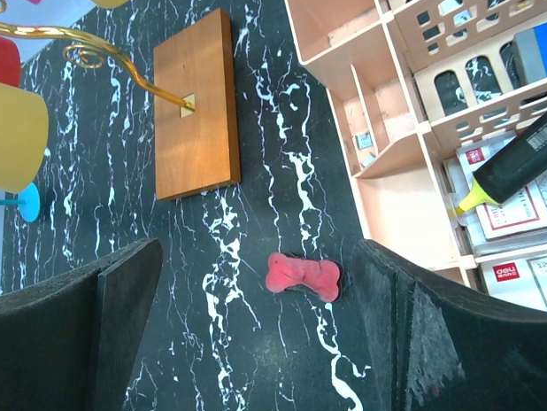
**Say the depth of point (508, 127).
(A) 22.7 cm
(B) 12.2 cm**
A

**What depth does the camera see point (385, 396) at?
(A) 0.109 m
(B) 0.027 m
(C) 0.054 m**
A

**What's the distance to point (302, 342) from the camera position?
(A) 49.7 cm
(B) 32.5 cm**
B

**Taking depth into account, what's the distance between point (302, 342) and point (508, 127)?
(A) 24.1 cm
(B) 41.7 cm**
A

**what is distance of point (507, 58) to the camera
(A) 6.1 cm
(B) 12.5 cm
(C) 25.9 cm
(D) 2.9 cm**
C

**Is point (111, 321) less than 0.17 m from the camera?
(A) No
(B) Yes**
B

